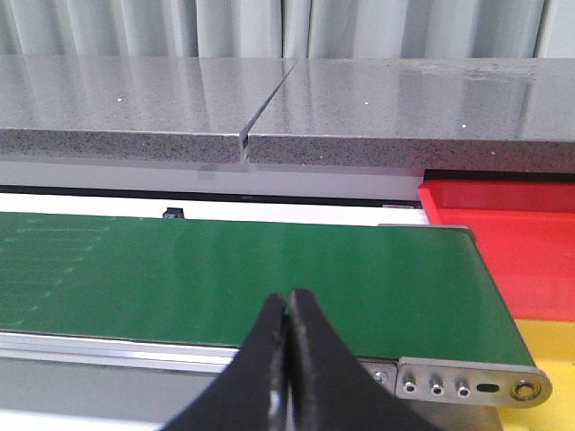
The yellow tray at <550, 340> stays where it is. Does the green conveyor belt at <400, 291> need to be moved left or right to reach it? -> right
Would the fingertips go beyond being level with the green conveyor belt at <400, 291> if the gripper moved 80 mm the way it points? -> no
